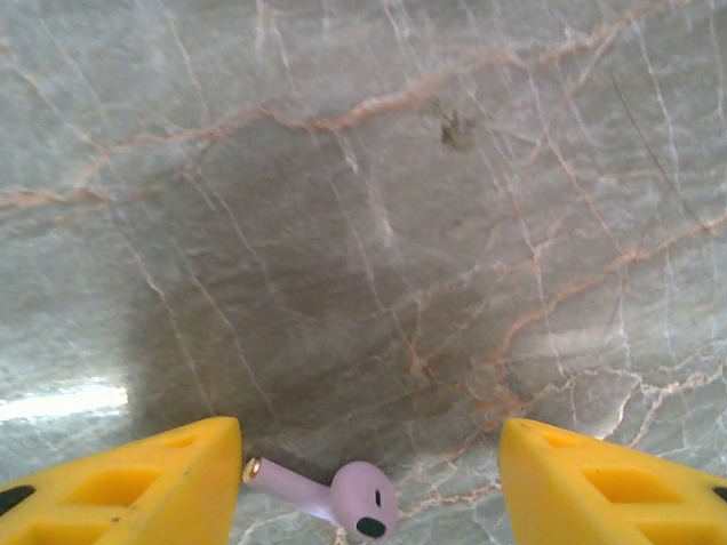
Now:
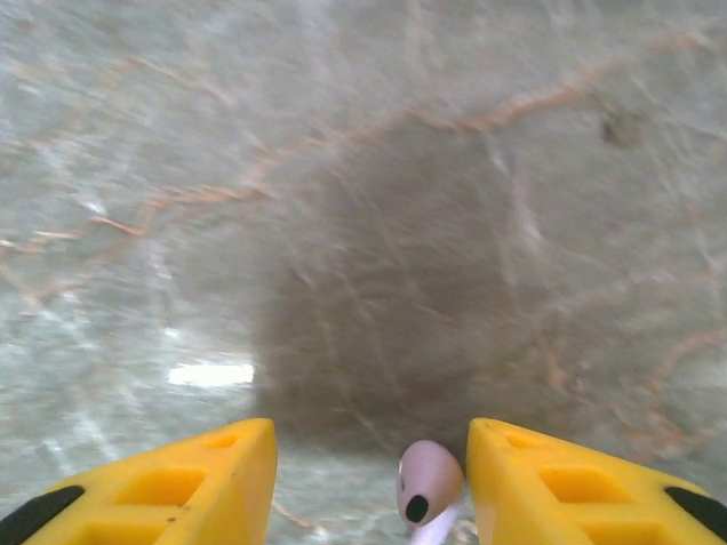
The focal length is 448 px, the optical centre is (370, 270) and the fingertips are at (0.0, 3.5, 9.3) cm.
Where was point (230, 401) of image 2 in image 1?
[71, 435]
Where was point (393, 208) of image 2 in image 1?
[248, 209]
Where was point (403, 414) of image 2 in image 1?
[272, 419]
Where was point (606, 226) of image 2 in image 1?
[450, 222]
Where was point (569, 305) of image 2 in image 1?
[423, 296]
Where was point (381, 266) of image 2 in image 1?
[239, 270]
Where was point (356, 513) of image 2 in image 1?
[234, 530]
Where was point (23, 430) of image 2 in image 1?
out of view
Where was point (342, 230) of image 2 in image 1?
[193, 233]
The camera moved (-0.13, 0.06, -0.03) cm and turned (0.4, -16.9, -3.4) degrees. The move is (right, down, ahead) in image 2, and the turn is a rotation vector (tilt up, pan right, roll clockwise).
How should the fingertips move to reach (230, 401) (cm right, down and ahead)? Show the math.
Match in image 1: (71, 435)
Lens distortion: small
Without the rotation = (71, 435) rotated by (-0.4, 16.9, 3.4) degrees = (226, 404)
Disparity in x = 226 - 230 = -4 px, too small to triangulate
Depth ≈ 10.1 cm
Right of the camera = (x - centre x) * depth / focal length = (230 - 370) * 10.1 / 448 = -3.2 cm
Down from the camera = (y - centre y) * depth / focal length = (401 - 270) * 10.1 / 448 = 3.0 cm
Offset = (right, down, depth) - fingertips = (-3.2, 3.0, 10.1) - (0.0, 3.5, 9.3) = (-3.2, -0.5, 0.8) cm
Between the fingers? maybe
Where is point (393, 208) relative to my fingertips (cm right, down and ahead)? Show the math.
Match in image 1: (248, 209)
Lens distortion: small
Without the rotation = (248, 209) rotated by (-0.4, 16.9, 3.4) degrees = (387, 211)
Disparity in x = 387 - 393 = -6 px, too small to triangulate
Depth ≈ 8.6 cm
Right of the camera = (x - centre x) * depth / focal length = (393 - 370) * 8.6 / 448 = 0.4 cm
Down from the camera = (y - centre y) * depth / focal length = (208 - 270) * 8.6 / 448 = -1.2 cm
Offset = (right, down, depth) - fingertips = (0.4, -1.2, 8.6) - (0.0, 3.5, 9.3) = (0.4, -4.7, -0.7) cm
Between the fingers? no
